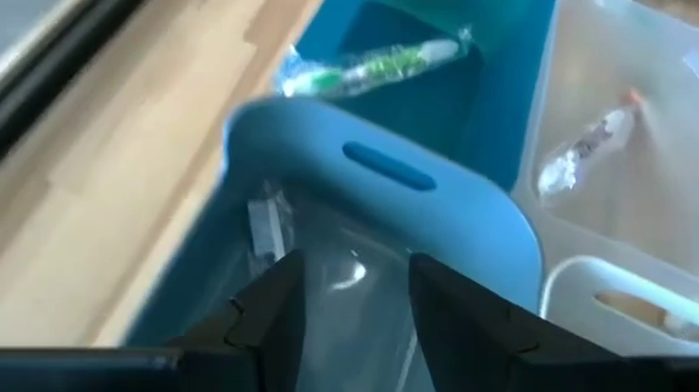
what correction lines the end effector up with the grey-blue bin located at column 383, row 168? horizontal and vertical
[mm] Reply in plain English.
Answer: Pointing the fingers straight at the grey-blue bin located at column 383, row 168 calls for a shift of 17 mm to the right and 9 mm up.
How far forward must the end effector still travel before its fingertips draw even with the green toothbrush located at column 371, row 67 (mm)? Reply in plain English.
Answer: For the fingertips to be even with the green toothbrush located at column 371, row 67, the arm must advance 142 mm.
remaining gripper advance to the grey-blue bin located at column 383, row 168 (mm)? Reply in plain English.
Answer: Along the gripper's pointing direction, the grey-blue bin located at column 383, row 168 lies ahead of the fingertips by 85 mm.
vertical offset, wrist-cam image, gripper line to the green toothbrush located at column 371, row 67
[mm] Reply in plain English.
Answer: In the end effector frame, the vertical misalignment between the approach axis and the green toothbrush located at column 371, row 67 is 53 mm up.
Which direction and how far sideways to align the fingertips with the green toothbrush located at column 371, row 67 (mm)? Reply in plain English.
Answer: Centering the tool tip on the green toothbrush located at column 371, row 67 calls for a sideways translation of 17 mm to the right.
